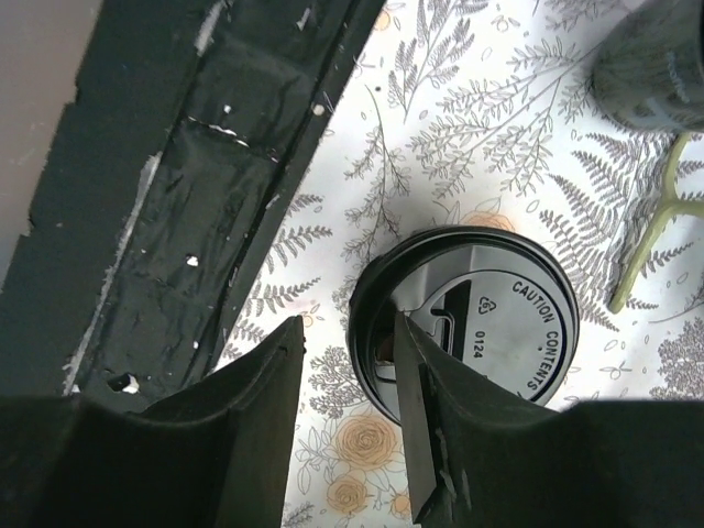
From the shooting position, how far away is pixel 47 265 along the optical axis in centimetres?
25.1

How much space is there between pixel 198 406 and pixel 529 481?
0.171ft

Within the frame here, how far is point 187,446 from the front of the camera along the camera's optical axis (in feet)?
0.155

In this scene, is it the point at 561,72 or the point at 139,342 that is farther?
the point at 139,342

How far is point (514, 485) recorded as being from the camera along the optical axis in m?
0.049

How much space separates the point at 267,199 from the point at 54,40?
13.9 centimetres

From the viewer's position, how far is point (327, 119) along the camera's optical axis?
9.57 inches

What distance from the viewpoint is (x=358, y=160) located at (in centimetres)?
24.6

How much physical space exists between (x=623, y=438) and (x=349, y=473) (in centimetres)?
28.2

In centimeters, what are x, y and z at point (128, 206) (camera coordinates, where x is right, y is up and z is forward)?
(-12.9, 3.6, 24.6)

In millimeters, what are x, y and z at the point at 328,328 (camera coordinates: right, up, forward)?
(-15, -36, 265)

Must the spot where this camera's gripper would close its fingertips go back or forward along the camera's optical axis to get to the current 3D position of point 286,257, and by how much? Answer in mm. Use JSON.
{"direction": "forward", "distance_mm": 106}

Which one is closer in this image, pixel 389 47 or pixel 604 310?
pixel 389 47

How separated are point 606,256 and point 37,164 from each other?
1.105 ft

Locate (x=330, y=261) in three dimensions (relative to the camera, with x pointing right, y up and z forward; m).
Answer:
(-0.013, 0.005, 0.257)

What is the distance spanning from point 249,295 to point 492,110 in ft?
0.580

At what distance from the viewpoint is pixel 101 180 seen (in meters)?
0.243

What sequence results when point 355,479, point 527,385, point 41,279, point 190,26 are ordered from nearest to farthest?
point 527,385, point 190,26, point 41,279, point 355,479

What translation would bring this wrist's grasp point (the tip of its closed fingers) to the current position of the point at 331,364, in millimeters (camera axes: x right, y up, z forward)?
(-12, -41, 120)

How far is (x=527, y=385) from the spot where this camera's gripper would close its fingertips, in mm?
75

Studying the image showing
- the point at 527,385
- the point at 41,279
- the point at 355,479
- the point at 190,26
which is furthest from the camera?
the point at 355,479

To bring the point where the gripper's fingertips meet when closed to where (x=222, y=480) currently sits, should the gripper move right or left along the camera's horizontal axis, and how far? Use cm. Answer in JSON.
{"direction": "left", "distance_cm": 1.7}

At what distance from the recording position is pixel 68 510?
1.30 inches

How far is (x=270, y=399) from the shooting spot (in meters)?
0.090

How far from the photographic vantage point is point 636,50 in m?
0.193

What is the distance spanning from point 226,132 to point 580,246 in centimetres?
22.0

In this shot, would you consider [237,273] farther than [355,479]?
No
